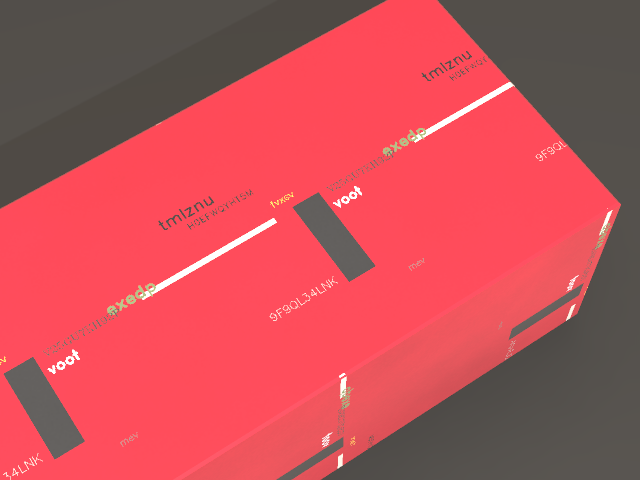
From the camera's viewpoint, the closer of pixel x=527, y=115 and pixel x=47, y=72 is pixel x=527, y=115.
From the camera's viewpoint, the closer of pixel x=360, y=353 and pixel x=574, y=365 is pixel x=360, y=353.
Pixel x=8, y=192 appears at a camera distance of 42.1 cm.
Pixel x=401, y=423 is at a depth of 37.9 cm.
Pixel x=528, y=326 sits 37.9 cm from the camera.
